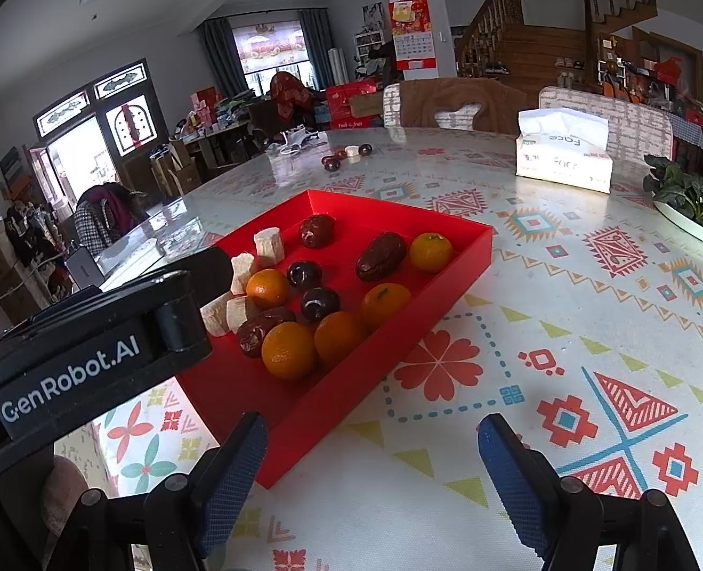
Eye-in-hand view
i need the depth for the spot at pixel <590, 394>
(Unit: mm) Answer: 142 millimeters, roughly.
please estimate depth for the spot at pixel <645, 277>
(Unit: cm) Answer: I'd estimate 20.2 centimeters.
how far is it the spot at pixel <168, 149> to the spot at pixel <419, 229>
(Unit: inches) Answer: They're about 197.1 inches apart.
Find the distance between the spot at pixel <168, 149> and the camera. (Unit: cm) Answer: 396.2 centimeters.
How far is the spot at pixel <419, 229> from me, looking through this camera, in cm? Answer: Its depth is about 28.4 centimeters.
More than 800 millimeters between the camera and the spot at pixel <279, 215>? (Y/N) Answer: N
